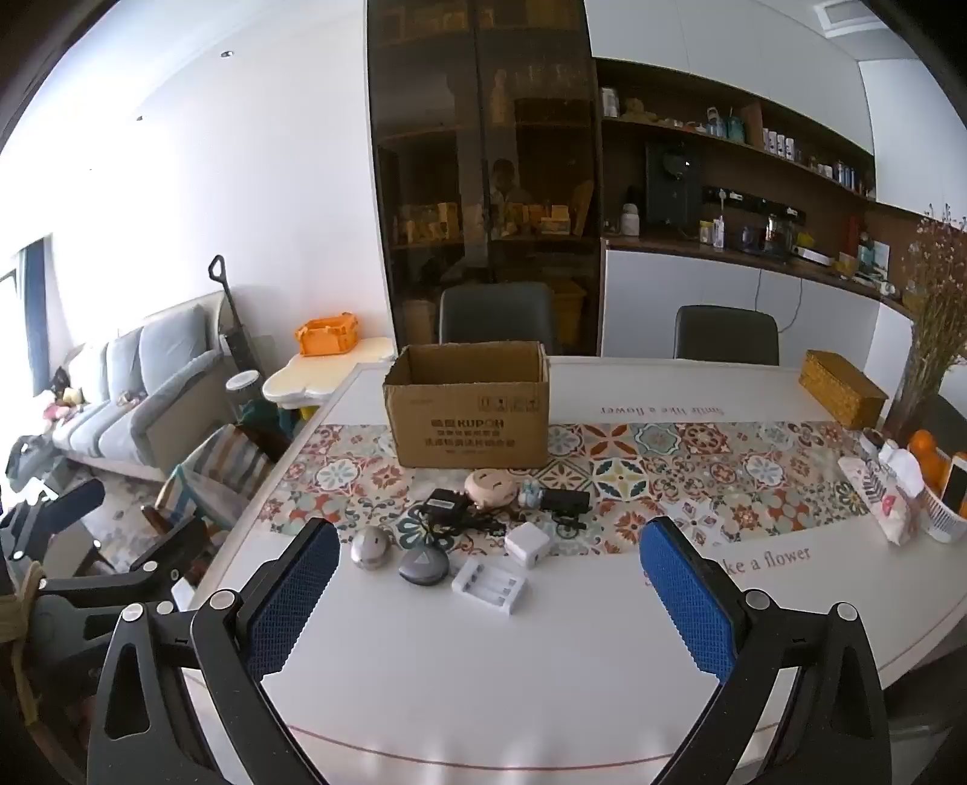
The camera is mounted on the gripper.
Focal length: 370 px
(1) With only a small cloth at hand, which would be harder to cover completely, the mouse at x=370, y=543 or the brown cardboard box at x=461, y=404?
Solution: the brown cardboard box
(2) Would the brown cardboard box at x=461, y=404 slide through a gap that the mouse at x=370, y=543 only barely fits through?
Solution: no
